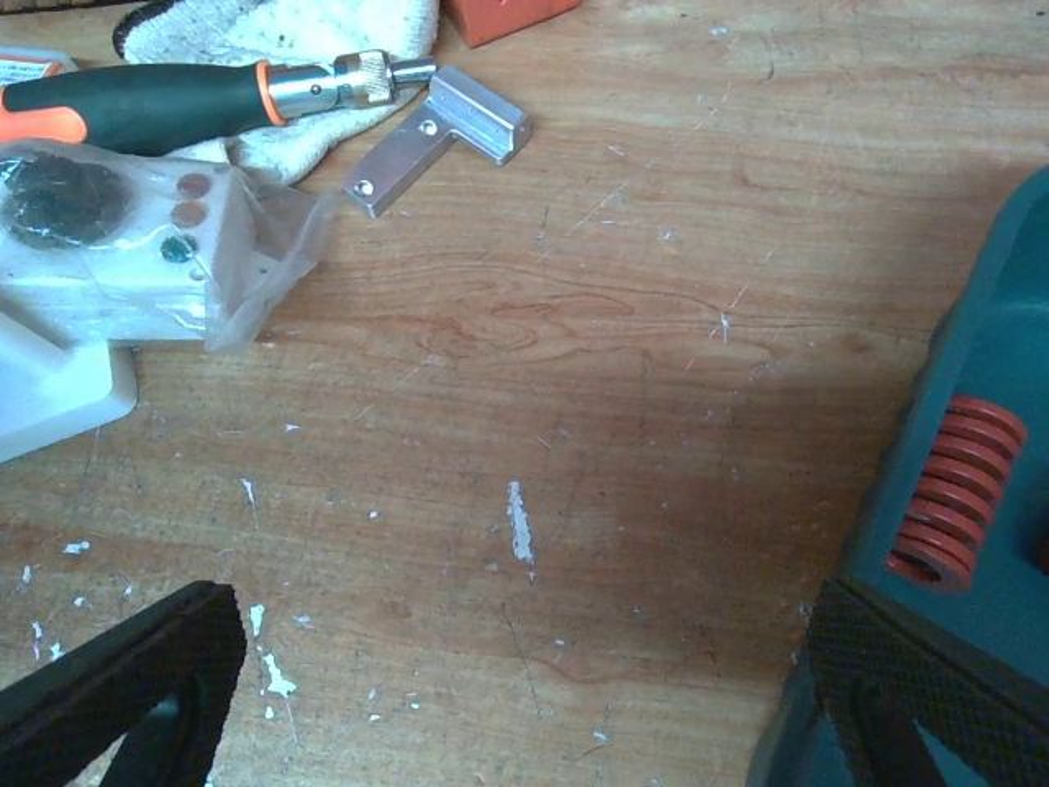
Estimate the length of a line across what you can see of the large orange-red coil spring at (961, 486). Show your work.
True span ~ 5.5 cm
Opposite edges: (924, 583), (994, 403)
Span in pixels = sqrt((994 - 924)**2 + (583 - 403)**2) = 193 px
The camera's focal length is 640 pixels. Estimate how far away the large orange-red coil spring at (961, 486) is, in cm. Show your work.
Distance from the camera = focal length * true span / span in pixels = 640 * 5.5 / 193 = 18.2 cm
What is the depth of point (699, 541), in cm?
20.3
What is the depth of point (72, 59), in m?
0.32
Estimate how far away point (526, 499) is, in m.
0.21
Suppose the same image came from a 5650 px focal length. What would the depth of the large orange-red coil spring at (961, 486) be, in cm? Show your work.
Distance from the camera = focal length * true span / span in pixels = 5650 * 5.5 / 193 = 161.0 cm
